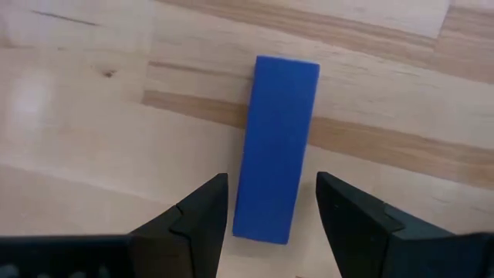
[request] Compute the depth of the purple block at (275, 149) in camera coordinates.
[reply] 0.10 m
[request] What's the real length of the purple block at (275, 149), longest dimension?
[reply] 0.08 m
